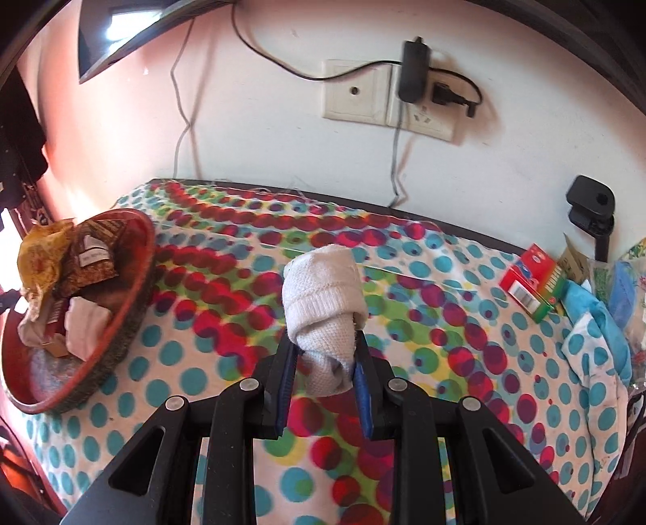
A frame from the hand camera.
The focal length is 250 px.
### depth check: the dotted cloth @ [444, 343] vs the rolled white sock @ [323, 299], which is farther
The dotted cloth

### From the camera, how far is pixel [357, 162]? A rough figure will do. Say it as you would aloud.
Three hundred eighteen millimetres

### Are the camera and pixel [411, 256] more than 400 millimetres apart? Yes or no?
No

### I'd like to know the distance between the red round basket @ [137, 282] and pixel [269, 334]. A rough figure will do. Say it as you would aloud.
One hundred thirty-five millimetres

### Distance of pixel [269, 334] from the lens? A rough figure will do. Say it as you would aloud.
Two hundred millimetres

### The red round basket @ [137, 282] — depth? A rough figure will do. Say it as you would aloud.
One hundred eighty-five millimetres

